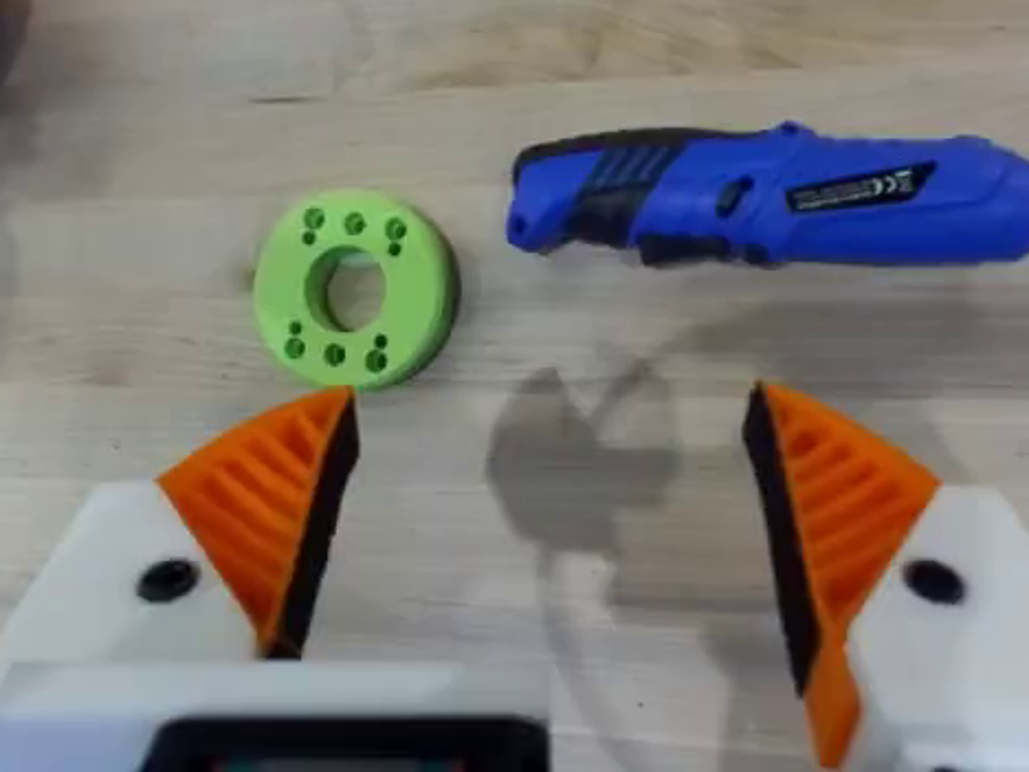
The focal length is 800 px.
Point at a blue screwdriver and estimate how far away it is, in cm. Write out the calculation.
Location: (783, 196)
Edges: (793, 124), (793, 260)
Apparent span = 260 - 124 = 136 px
Physical span ≈ 5.0 cm
Depth = focal length · physical span / apparent span = 800 · 5.0 / 136 = 29.4 cm
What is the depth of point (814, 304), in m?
0.331
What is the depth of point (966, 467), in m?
0.318
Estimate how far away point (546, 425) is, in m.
0.351
